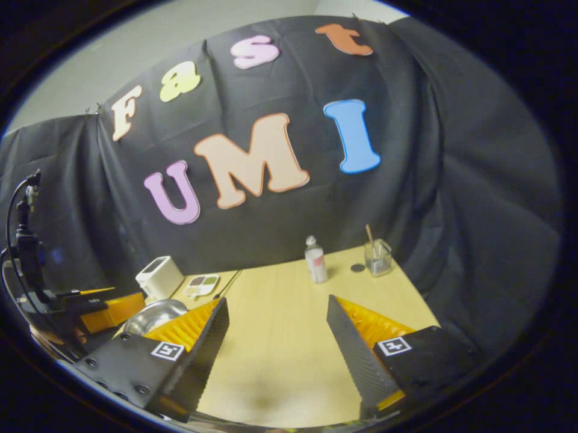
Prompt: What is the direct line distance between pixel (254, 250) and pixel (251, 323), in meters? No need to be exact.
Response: 0.37 meters.

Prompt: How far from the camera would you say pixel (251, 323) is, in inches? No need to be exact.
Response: 20 inches.

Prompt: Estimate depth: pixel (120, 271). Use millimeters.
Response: 738 millimeters.

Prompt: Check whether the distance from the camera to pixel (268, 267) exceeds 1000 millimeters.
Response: No.

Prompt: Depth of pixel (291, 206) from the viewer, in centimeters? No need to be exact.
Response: 74 centimeters.

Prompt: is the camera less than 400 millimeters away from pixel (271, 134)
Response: No.

